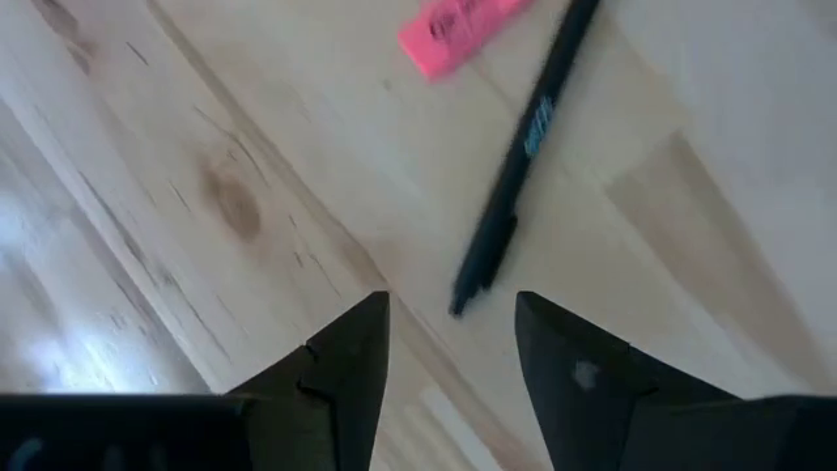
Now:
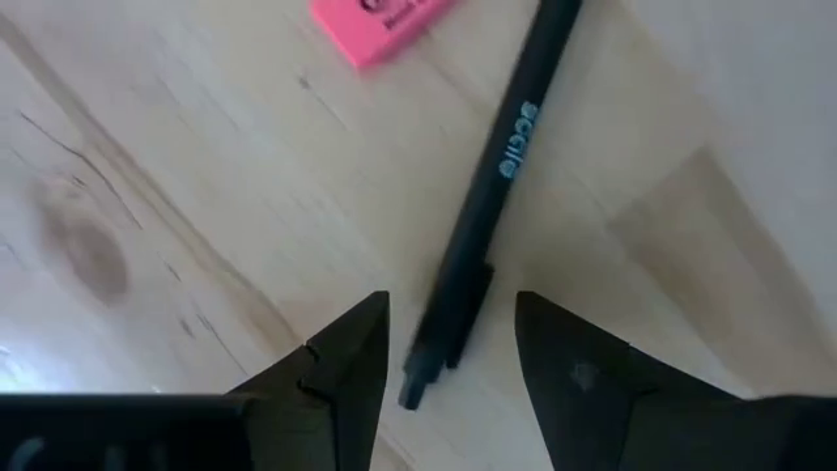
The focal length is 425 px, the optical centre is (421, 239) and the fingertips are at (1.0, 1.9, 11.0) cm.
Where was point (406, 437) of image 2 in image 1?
[451, 341]
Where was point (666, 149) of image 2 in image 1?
[650, 134]
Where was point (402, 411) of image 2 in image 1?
[449, 320]
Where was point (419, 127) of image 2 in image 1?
[468, 119]
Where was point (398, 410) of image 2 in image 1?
[446, 318]
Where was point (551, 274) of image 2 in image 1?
[561, 227]
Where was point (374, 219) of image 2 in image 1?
[434, 183]
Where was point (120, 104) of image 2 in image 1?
[262, 101]
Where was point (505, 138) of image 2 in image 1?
[529, 122]
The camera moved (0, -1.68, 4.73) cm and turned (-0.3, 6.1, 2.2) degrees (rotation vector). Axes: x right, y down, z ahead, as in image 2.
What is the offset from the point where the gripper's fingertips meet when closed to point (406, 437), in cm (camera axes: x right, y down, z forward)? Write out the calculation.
Match in image 1: (451, 341)
Lens distortion: small
Without the rotation = (451, 341) rotated by (0.3, -6.1, -2.2) degrees = (410, 338)
Disparity in y = 338 - 437 = -99 px
Pixels from centre = 338 - 239 = 99 px
Depth = (focal length * move down - pixels from centre * move ahead) / disparity = (425 * (-1.68) - 99 * 4.73) / (-99) = (-714 - 468.27) / (-99) = -1182.27 / (-99) = 11.9 cm
Right of the camera = (x - centre x) * depth / focal length = (406 - 421) * 11.9 / 425 = -0.4 cm
Down from the camera = (y - centre y) * depth / focal length = (437 - 239) * 11.9 / 425 = 5.5 cm
From the fingertips = (right, down, depth) - fingertips = (-0.4, 5.5, 11.9) - (1.0, 1.9, 11.0) = (-1.4, 3.6, 0.9) cm
Between the fingers? no
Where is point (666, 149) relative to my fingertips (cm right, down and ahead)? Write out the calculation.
Match in image 1: (650, 134)
Lens distortion: small
Without the rotation = (650, 134) rotated by (0.3, -6.1, -2.2) degrees = (591, 129)
Disparity in x = 591 - 666 = -75 px
Pixels from centre = 591 - 421 = 170 px
Depth = (focal length * move right - pixels from centre * move ahead) / disparity = (425 * 0 - 170 * 4.73) / (-75) = (0 - 804.1) / (-75) = -804.1 / (-75) = 10.7 cm
Right of the camera = (x - centre x) * depth / focal length = (666 - 421) * 10.7 / 425 = 6.2 cm
Down from the camera = (y - centre y) * depth / focal length = (149 - 239) * 10.7 / 425 = -2.3 cm
From the fingertips = (right, down, depth) - fingertips = (6.2, -2.3, 10.7) - (1.0, 1.9, 11.0) = (5.2, -4.2, -0.3) cm
Between the fingers? no
